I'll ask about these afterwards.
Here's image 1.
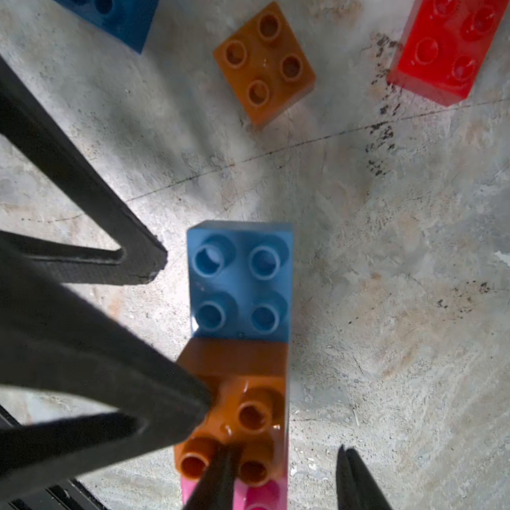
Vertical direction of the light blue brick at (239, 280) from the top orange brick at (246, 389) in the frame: up
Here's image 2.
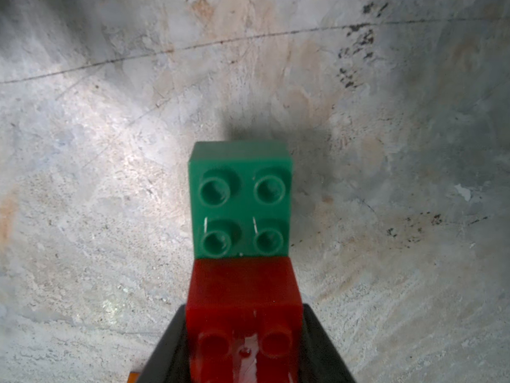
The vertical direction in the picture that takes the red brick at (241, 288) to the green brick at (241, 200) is up.
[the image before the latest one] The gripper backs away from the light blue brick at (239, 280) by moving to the right.
